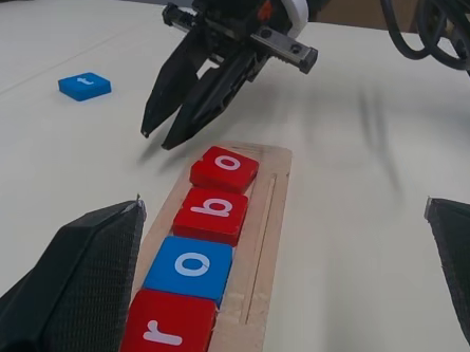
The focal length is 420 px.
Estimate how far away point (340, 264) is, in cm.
19.3
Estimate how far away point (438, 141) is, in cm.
30.5
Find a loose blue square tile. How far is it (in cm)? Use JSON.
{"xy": [85, 86], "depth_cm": 33.2}
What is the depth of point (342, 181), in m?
0.251
